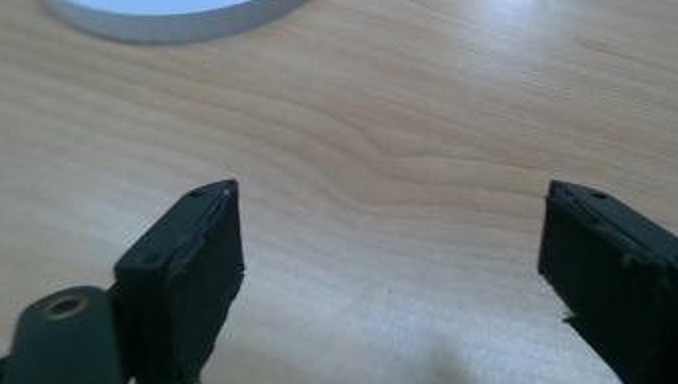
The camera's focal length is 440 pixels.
For this image, determine the depth of the spot at (209, 365). In centimeters, please. 13.2
For this image, determine the depth of the spot at (81, 53). In centimeters, please. 20.8
For this image, determine the depth of the spot at (619, 81). In centimeters, please. 20.1
For this image, determine the depth of the spot at (647, 99). In centimeters, please. 19.5
For this image, determine the depth of the spot at (273, 83). In centimeters, please. 19.8
For this image, determine the depth of the spot at (13, 103). In centimeters, please. 19.0
Calculate the distance from the spot at (13, 103) to the spot at (209, 365). In centimeters, please. 14.8
Tell me the distance between the spot at (619, 81) and the spot at (273, 83). In centimeters, please. 16.4
